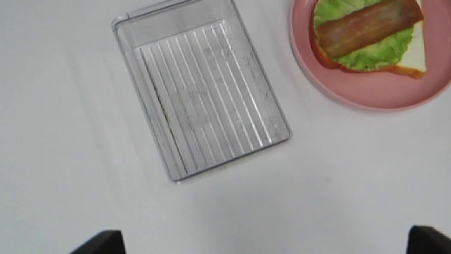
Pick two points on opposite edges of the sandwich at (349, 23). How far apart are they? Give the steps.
Actual size ~ 13.3 cm
Edge pixels: (310, 20), (422, 31)
Apparent size = sqrt((422 - 310)**2 + (31 - 20)**2) = 113 px
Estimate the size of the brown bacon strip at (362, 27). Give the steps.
Actual size ~ 12.7 cm
Edge pixels: (320, 44), (418, 5)
Apparent size = sqrt((418 - 320)**2 + (44 - 5)**2) = 105 px
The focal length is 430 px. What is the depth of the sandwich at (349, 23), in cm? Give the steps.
Distance from the camera = focal length * actual size / apparent size = 430 * 13.3 / 113 = 50.6 cm
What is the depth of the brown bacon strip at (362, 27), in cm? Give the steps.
Distance from the camera = focal length * actual size / apparent size = 430 * 12.7 / 105 = 52.0 cm
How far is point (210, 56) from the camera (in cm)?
51.0
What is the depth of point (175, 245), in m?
0.453
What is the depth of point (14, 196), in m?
0.456
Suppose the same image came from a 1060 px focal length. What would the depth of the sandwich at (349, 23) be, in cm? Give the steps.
Distance from the camera = focal length * actual size / apparent size = 1060 * 13.3 / 113 = 124.8 cm
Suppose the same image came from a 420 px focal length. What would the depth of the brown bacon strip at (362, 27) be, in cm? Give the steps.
Distance from the camera = focal length * actual size / apparent size = 420 * 12.7 / 105 = 50.8 cm
